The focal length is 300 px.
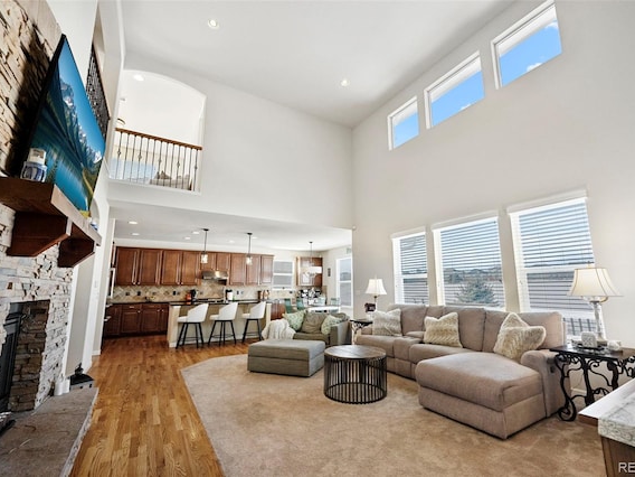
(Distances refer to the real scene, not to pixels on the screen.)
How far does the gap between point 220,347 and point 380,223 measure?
13.7 ft

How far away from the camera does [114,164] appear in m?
6.89

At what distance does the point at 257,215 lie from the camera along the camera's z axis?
6052 millimetres

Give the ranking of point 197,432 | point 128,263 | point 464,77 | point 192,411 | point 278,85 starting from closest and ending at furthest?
point 197,432 < point 192,411 < point 464,77 < point 278,85 < point 128,263

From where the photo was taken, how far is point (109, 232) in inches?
236

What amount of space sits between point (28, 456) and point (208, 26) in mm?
5376

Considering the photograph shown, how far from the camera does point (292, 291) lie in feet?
35.4

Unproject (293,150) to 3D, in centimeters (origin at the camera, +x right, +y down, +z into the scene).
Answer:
(-51, -192, 672)

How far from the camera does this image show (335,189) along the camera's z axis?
7138 mm

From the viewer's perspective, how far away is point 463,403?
2.63m

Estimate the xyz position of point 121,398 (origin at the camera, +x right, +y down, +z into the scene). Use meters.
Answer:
(-2.17, 1.77, 3.51)

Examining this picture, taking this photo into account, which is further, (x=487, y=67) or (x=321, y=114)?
(x=321, y=114)

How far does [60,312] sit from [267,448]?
2.13 metres

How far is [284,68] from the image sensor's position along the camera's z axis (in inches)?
223

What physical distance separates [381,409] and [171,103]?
23.3 ft

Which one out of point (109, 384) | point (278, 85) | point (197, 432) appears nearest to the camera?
point (197, 432)

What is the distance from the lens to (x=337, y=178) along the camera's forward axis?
720 cm

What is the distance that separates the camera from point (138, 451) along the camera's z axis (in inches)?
93.2

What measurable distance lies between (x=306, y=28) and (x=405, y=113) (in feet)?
8.50

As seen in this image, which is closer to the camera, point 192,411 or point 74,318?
point 192,411

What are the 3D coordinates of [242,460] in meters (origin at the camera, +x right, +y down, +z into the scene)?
(-0.53, 1.58, 2.20)

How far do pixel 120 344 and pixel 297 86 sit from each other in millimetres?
6699
